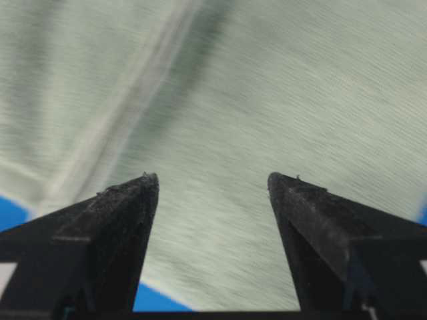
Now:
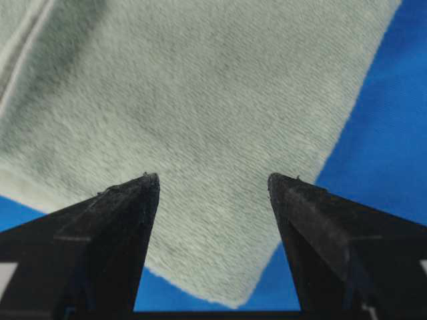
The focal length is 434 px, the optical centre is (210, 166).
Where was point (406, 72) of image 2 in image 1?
out of view
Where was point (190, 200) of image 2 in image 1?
[273, 277]
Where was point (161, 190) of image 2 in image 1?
[245, 266]
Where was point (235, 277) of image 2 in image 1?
out of view
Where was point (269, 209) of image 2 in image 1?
hidden
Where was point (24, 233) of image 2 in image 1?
on the gripper
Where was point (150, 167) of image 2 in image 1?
[235, 243]
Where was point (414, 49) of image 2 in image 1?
out of view
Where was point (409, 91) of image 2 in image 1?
out of view
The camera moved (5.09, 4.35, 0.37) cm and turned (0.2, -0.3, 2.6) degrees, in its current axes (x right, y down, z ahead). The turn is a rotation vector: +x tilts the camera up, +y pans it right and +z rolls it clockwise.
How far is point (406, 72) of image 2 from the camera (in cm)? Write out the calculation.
Match in image 1: out of view, so can't triangulate
Depth by eye ~ 28.3 cm
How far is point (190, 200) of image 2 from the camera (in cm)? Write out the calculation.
Match in image 1: (273, 277)
Lens distortion: small
With the camera's turn undone = (273, 277) rotated by (-0.2, 0.3, -2.6) degrees = (280, 276)
Shift in x = 280 - 190 = 90 px
Pixels from centre = 280 - 210 = 70 px
Depth = (focal length * move right - pixels from centre * move ahead) / shift = (434 * 5.09 - 70 * 0.37) / 90 = (2209.06 - 25.9) / 90 = 2183.16 / 90 = 24.3 cm
